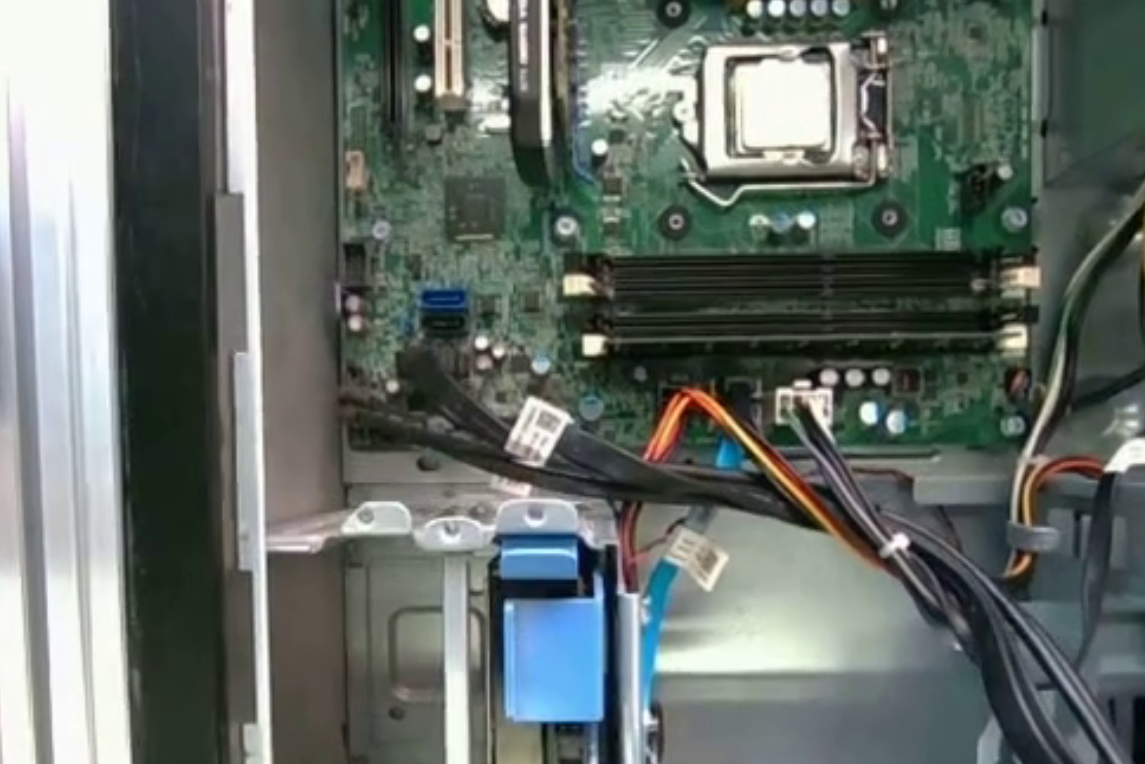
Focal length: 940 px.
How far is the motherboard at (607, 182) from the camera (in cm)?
33.2
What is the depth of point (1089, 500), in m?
0.291
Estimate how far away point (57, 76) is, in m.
0.357
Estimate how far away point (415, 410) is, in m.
0.332
